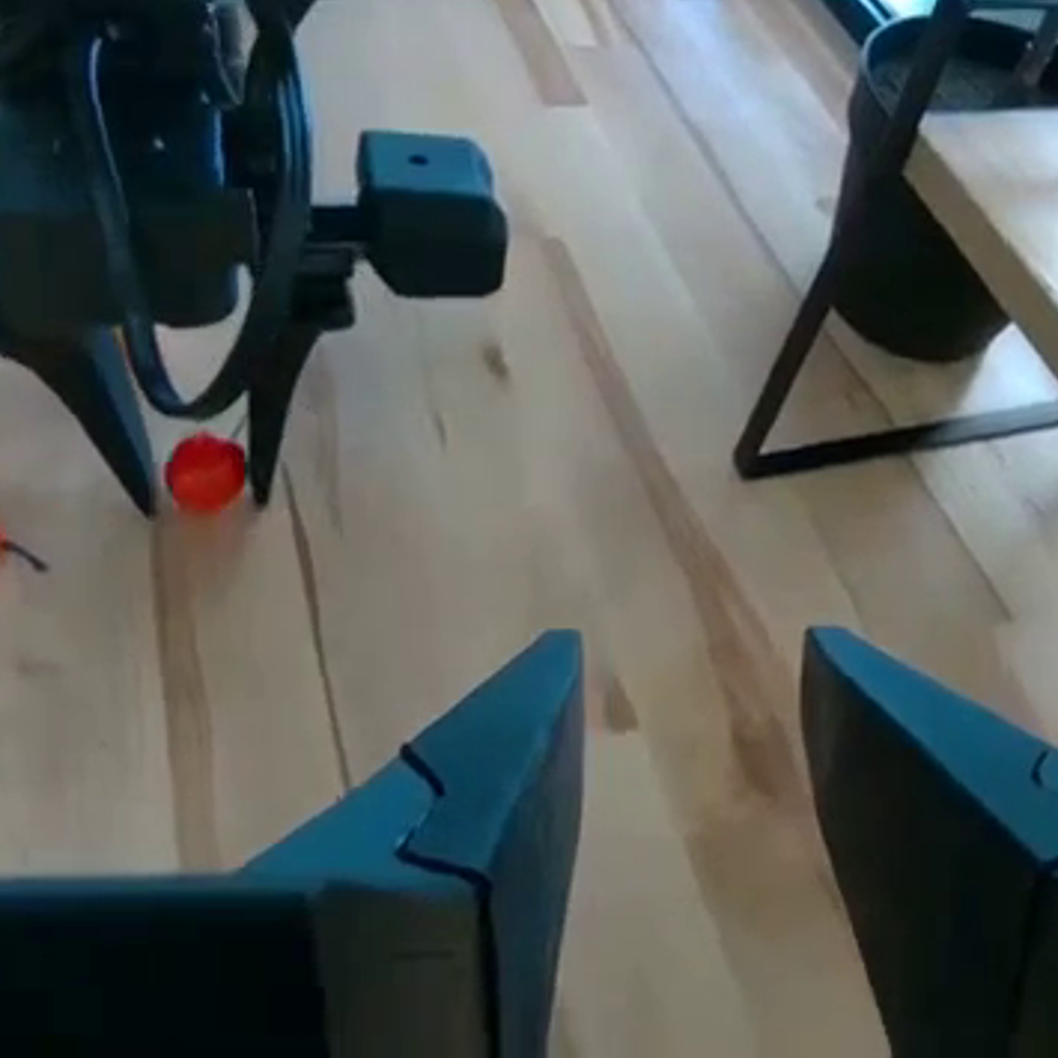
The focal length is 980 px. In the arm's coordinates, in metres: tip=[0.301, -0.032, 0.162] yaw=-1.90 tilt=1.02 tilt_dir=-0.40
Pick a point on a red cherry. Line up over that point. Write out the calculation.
Red cherry: at (204, 472)
Spot straight below the gripper: (579, 1001)
Error right in the image ≈ -0.124 m
Error up in the image ≈ 0.141 m
Image right, in the arm's axes = (cos(yaw), sin(yaw)) = (cos(-1.90), sin(-1.90)) = (-0.323, -0.946)
Image up, in the arm's axes = (-sin(yaw), cos(yaw)) = (0.946, -0.323)
Move = error right × image right + error up × image up = -0.124 × (-0.323, -0.946) + 0.141 × (0.946, -0.323) = (0.173, 0.072) m
Goal = tip + move = (0.301, -0.032) + (0.173, 0.072) = (0.474, 0.040) m
Distance to move = √(0.173² + 0.072²) = 0.187 m
Lined up already (within 0.02 m)? 0.187 ≥ 0.02, so no
